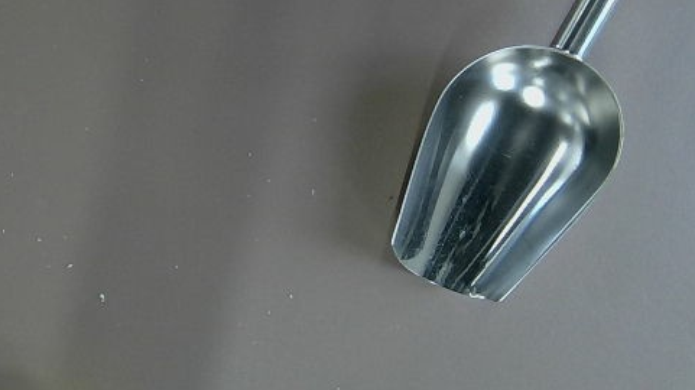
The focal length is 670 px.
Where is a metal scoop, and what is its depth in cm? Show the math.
Pixel: (519, 148)
Edges: (504, 49), (620, 136)
Span in the image = sqrt((620 - 504)**2 + (136 - 49)**2) = 145 px
True span ~ 7.4 cm
Distance = focal length * true span / span in the image = 670 * 7.4 / 145 = 34.2 cm
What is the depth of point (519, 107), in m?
0.357
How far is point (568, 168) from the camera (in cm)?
35.4
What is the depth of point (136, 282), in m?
0.400
